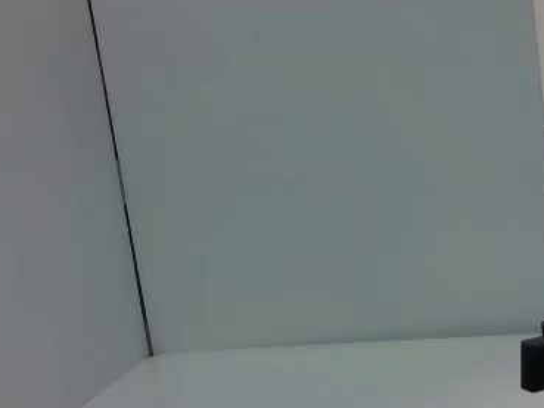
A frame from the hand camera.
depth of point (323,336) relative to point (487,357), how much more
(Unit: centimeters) About 11.6 cm.
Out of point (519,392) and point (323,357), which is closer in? Point (519,392), I think.
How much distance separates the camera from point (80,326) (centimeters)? 78.3 cm from the camera.
